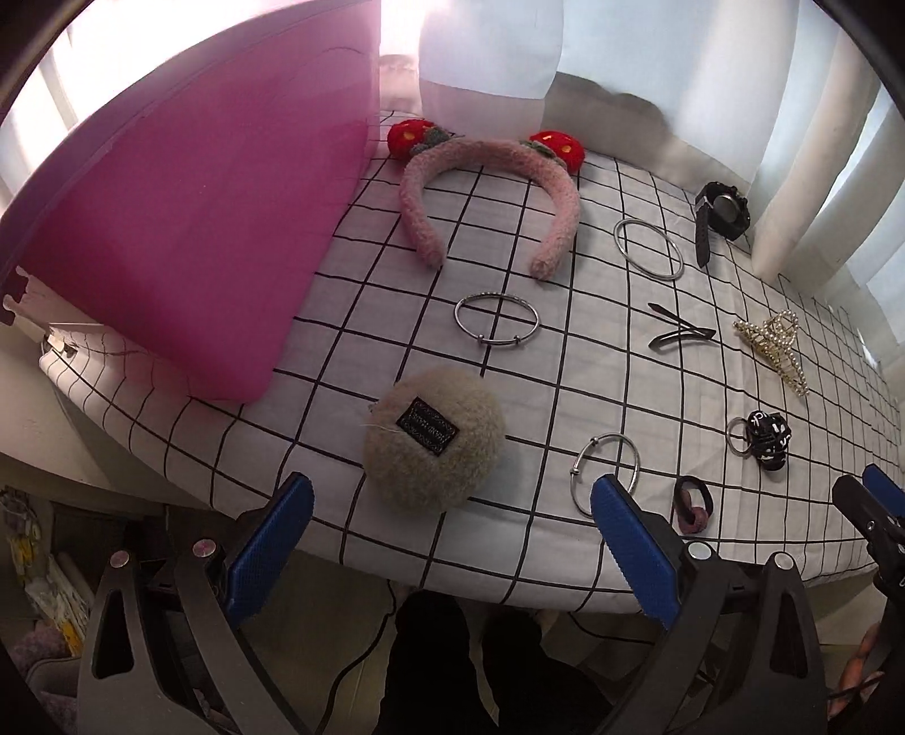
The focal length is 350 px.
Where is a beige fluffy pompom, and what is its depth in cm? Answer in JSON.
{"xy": [432, 446], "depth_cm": 15.3}
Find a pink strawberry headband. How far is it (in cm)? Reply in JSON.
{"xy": [490, 152], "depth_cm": 27.0}
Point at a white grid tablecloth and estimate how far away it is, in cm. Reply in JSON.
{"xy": [565, 350], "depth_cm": 21.7}
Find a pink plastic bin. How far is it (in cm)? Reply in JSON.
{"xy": [186, 226], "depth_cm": 8.8}
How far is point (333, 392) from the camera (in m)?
0.201
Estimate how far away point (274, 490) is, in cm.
17.5
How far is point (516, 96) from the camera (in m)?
0.246
